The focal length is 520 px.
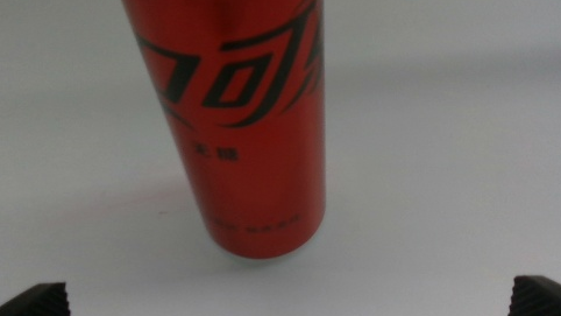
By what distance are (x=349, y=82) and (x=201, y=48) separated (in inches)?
7.08

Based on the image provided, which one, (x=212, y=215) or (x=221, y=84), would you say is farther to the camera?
(x=212, y=215)

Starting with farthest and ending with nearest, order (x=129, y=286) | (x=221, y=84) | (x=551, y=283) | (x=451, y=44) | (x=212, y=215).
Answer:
(x=451, y=44)
(x=129, y=286)
(x=212, y=215)
(x=221, y=84)
(x=551, y=283)

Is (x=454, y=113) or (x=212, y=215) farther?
(x=454, y=113)

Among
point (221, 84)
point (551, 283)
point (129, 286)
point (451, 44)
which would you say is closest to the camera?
point (551, 283)

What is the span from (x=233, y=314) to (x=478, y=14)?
23.6cm

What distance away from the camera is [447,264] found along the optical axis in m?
0.23

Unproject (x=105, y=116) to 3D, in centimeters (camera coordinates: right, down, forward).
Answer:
(-10.0, -2.4, 29.8)

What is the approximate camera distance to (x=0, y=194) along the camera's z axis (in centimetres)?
26.6

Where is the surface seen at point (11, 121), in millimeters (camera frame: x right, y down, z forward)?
(-155, -21, 300)

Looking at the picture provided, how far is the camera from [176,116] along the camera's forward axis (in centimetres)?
15.5

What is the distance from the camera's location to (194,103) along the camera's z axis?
14.5 cm

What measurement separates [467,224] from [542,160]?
2.11 inches

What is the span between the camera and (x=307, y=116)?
0.17 meters

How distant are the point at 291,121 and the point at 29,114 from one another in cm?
20.6

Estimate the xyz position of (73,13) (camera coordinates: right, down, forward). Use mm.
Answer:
(-143, -100, 366)

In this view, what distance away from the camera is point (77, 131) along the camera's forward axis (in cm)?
29.2

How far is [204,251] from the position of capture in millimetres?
238

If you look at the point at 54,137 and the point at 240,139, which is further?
the point at 54,137

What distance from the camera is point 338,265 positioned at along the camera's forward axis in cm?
22.8

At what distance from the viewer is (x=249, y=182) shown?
177 millimetres

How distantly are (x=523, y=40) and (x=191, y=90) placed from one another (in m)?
0.24

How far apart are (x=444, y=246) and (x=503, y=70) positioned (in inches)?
4.74
